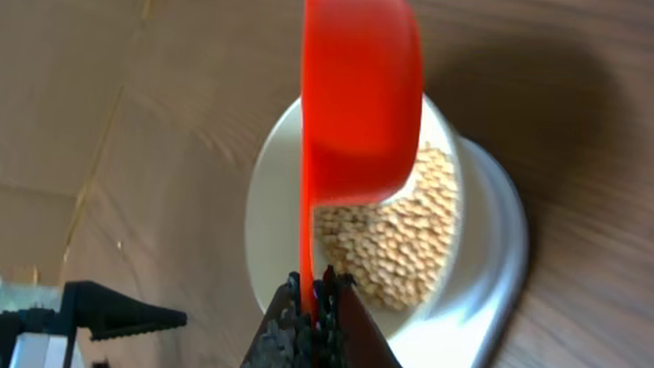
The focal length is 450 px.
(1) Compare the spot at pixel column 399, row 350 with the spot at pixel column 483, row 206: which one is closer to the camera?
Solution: Out of the spot at pixel column 399, row 350 and the spot at pixel column 483, row 206, closest to the camera is the spot at pixel column 483, row 206.
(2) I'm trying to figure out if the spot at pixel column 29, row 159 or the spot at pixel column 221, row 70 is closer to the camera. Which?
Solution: Of the spot at pixel column 29, row 159 and the spot at pixel column 221, row 70, the one in front from the camera's view is the spot at pixel column 221, row 70.
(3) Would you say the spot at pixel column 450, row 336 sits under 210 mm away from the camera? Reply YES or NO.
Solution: NO
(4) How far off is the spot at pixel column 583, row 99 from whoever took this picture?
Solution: Along the camera's viewing axis, the spot at pixel column 583, row 99 is 276 mm out.
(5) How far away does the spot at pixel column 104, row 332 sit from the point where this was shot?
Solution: The spot at pixel column 104, row 332 lies at roughly 331 mm from the camera.
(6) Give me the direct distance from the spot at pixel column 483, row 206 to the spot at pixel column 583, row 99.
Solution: The distance separating the spot at pixel column 483, row 206 and the spot at pixel column 583, row 99 is roughly 95 mm.
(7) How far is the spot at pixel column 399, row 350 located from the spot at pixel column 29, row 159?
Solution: The Euclidean distance from the spot at pixel column 399, row 350 to the spot at pixel column 29, row 159 measures 849 mm.
